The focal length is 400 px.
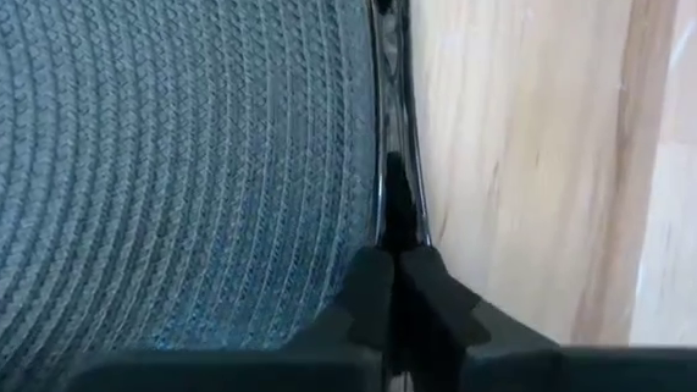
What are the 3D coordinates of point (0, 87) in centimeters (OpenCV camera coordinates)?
(-8.5, -2.7, 9.7)

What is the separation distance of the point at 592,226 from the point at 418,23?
0.072 m

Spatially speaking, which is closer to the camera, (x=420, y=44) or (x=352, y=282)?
(x=352, y=282)

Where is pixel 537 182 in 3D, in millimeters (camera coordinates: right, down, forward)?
(51, -4, 106)

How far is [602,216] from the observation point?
0.351ft

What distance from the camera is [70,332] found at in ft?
0.324

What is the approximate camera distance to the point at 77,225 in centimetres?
9.8

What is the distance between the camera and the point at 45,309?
0.098 metres

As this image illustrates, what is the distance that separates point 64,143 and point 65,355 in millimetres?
53

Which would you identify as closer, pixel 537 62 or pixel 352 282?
pixel 352 282

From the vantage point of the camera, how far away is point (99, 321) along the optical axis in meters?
0.099

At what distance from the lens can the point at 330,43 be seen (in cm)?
10.0

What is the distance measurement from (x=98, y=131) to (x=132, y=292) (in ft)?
0.134

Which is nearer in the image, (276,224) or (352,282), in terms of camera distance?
(352,282)

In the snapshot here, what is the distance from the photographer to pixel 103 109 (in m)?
0.098

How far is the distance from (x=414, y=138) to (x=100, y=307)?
0.090m

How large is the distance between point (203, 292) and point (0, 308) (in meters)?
0.049

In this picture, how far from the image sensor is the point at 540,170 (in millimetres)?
106

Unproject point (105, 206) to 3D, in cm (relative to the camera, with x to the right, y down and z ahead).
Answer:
(-6.0, 0.3, 9.8)

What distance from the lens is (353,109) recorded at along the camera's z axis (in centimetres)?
10.1

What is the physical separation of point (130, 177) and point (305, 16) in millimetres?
59
